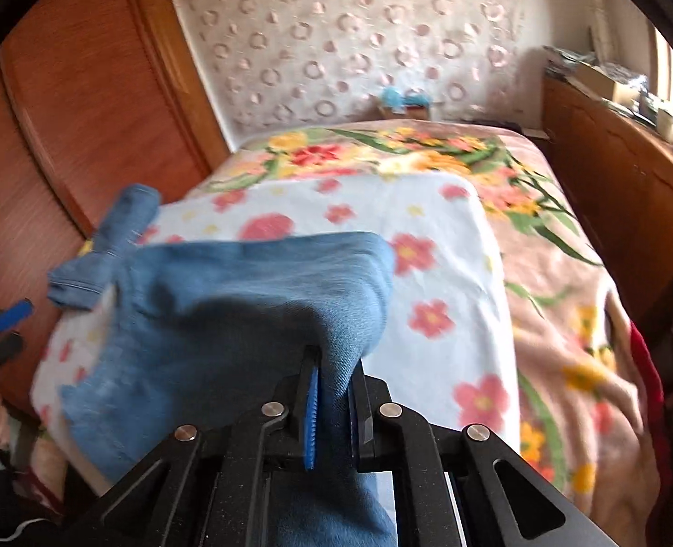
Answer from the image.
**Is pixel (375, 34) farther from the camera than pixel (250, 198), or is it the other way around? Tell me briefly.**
Seen from the camera, of pixel (375, 34) and pixel (250, 198) the further one is pixel (375, 34).

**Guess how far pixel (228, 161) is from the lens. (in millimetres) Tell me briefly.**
The distance between the lens and pixel (228, 161) is 1385 mm.

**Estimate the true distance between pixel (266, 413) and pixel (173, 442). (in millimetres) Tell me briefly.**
As the crow flies, pixel (266, 413) to pixel (173, 442) is 28 mm.

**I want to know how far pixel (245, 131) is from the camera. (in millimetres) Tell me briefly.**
In camera coordinates, pixel (245, 131) has a depth of 2172 mm.

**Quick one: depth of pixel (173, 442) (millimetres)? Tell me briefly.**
Pixel (173, 442) sits 59 mm from the camera.

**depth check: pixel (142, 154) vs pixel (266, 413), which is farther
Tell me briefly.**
Of pixel (142, 154) and pixel (266, 413), the one farther from the camera is pixel (142, 154).

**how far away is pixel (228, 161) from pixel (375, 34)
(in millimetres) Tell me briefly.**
Going straight from pixel (375, 34) to pixel (228, 161) covers 1247 mm.

